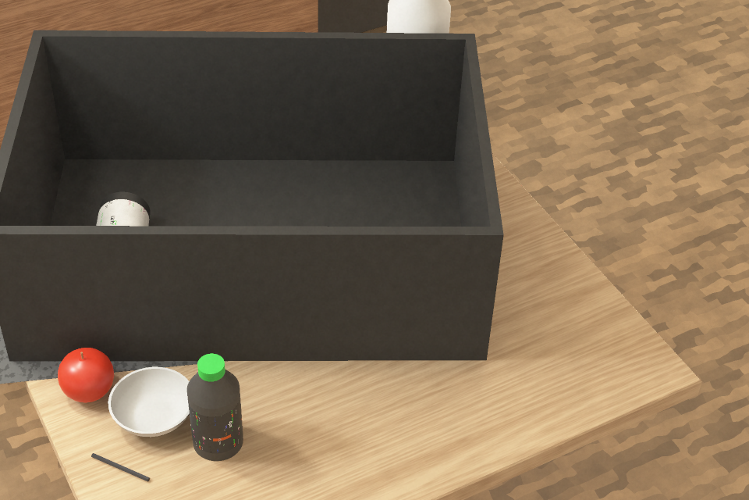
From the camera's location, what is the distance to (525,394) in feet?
5.24

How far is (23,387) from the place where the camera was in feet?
7.94

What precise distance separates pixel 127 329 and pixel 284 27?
0.96 meters

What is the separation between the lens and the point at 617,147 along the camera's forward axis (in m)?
2.98

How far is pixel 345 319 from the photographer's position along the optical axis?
61.96 inches

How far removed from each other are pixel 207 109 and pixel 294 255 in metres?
0.42

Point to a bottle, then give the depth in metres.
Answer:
(214, 410), 1.445 metres

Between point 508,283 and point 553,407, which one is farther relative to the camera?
point 508,283

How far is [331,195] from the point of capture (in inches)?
72.62

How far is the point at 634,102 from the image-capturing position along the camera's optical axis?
310.0 cm

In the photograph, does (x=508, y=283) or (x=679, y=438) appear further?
(x=679, y=438)

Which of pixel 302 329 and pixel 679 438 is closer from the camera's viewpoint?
pixel 302 329

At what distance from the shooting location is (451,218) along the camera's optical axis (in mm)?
1817

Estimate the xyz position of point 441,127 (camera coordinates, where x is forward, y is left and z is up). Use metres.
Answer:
(1.862, -0.097, 0.177)

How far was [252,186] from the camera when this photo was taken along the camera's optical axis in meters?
1.85

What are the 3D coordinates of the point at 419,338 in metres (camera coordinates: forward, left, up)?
(1.601, -0.056, -0.110)

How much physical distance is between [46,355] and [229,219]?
33.6 centimetres

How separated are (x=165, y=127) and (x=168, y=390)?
446mm
